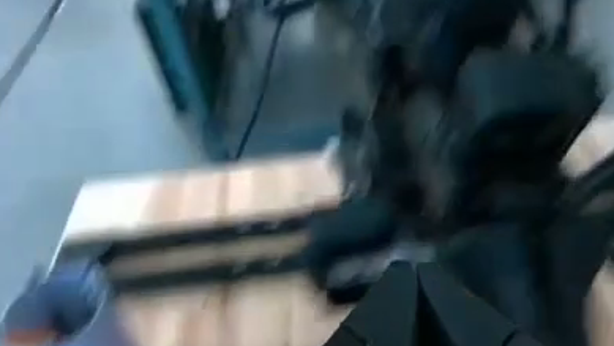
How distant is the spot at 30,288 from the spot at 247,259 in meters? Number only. 0.202
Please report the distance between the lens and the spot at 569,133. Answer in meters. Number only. 0.202
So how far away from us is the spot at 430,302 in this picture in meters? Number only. 0.083
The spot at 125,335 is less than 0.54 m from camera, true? Yes.
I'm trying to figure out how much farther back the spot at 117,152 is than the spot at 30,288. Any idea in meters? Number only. 1.717
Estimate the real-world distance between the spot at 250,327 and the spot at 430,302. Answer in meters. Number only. 0.448
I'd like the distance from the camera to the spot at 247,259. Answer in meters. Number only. 0.551
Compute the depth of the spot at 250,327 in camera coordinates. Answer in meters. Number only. 0.504
